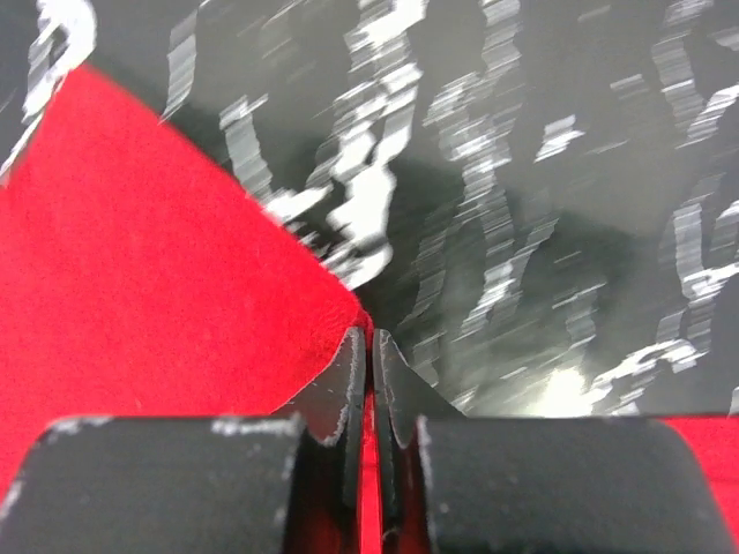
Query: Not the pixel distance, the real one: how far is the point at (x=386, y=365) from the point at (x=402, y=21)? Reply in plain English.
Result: Close to 14.5 centimetres.
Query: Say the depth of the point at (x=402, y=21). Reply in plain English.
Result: 18.2 centimetres or so.
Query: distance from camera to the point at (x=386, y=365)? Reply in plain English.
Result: That's 11.1 centimetres.
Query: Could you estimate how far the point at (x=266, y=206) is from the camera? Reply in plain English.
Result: That's 18.8 centimetres.
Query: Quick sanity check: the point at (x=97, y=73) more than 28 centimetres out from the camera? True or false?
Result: false
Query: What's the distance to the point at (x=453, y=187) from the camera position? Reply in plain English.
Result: 18.8 centimetres from the camera.
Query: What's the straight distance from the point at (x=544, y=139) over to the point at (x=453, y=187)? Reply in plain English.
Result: That's roughly 4.3 centimetres.
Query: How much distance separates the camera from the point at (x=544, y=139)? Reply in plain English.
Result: About 18.6 centimetres from the camera.
